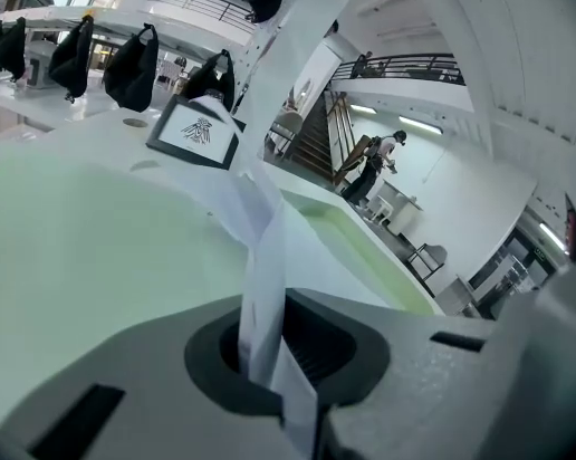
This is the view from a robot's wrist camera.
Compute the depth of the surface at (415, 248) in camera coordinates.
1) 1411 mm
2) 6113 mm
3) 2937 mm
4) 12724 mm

3) 2937 mm

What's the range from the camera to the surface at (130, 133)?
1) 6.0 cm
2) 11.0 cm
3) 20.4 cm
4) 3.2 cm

3) 20.4 cm

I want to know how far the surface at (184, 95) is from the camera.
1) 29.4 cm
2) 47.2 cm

1) 29.4 cm

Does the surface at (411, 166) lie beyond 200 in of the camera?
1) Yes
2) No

2) No

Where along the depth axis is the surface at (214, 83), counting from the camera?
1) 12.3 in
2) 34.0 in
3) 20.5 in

1) 12.3 in

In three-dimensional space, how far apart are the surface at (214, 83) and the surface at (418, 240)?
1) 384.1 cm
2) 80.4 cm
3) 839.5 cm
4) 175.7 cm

1) 384.1 cm

